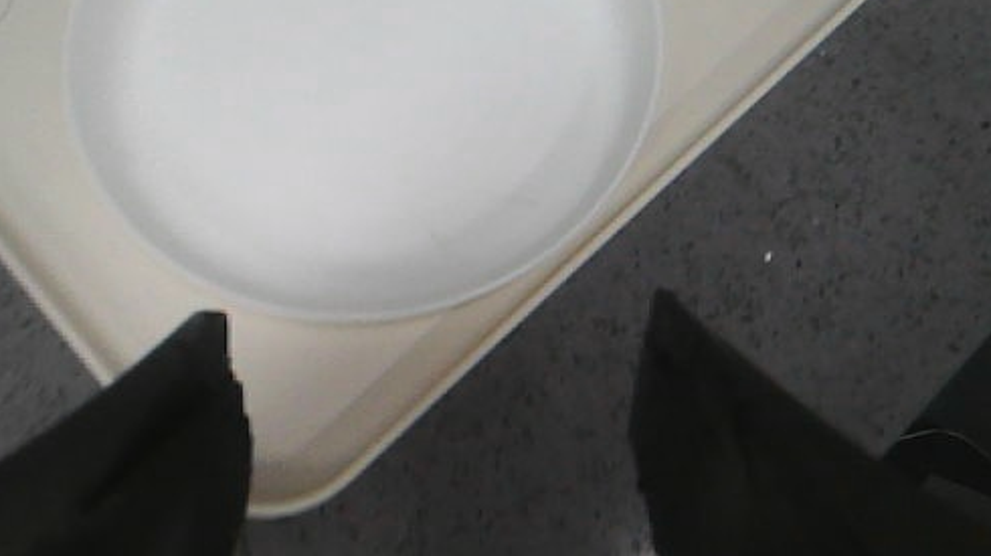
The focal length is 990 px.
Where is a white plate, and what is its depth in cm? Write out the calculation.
Location: (363, 45)
Endpoints: (67, 56), (660, 56)
Size in pixels = 660 - 67 = 593 px
Real size ≈ 18.2 cm
Depth = focal length × real size / size in pixels = 990 × 18.2 / 593 = 30.4 cm
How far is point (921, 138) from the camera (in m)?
0.303
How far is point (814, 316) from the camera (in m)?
0.285
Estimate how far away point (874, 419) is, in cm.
27.4
